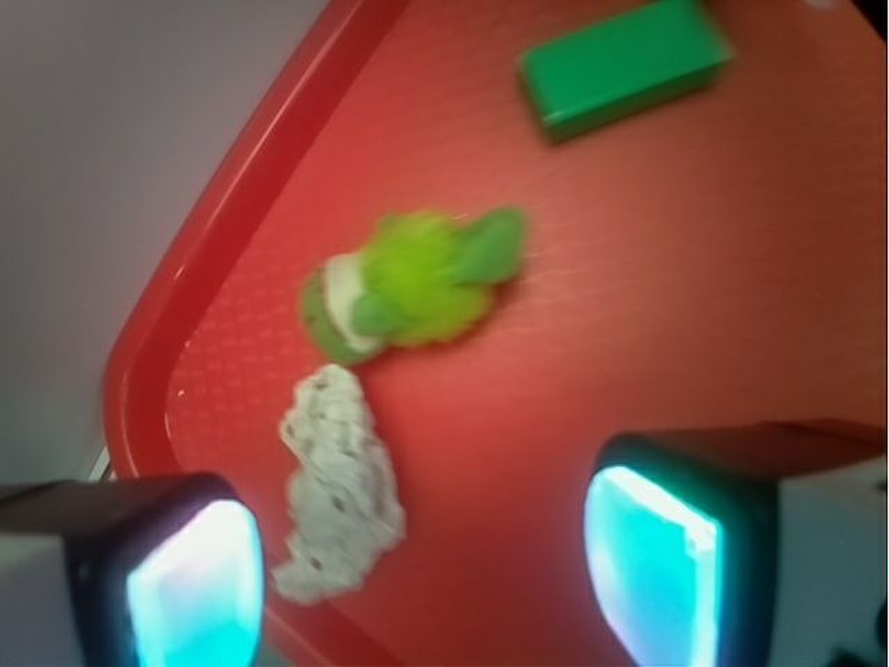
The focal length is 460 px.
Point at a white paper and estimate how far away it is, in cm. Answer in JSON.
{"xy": [347, 513], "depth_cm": 12.4}
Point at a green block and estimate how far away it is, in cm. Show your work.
Position in the image: (653, 54)
Edge pixels: (532, 99), (715, 31)
Size in pixels = √((715 − 532)² + (99 − 31)²) = 195 px
Physical size ≈ 6.3 cm
Depth = focal length × physical size ÷ size in pixels = 460 × 6.3 ÷ 195 = 14.9 cm
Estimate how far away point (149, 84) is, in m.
0.129
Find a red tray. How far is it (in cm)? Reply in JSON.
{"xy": [702, 288], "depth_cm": 14.5}
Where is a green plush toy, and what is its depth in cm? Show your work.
Position in the image: (414, 288)
Edge pixels: (300, 308), (521, 252)
Size in pixels = √((521 − 300)² + (308 − 252)²) = 228 px
Physical size ≈ 6.6 cm
Depth = focal length × physical size ÷ size in pixels = 460 × 6.6 ÷ 228 = 13.3 cm
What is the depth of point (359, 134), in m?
0.170
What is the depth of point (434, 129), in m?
0.164
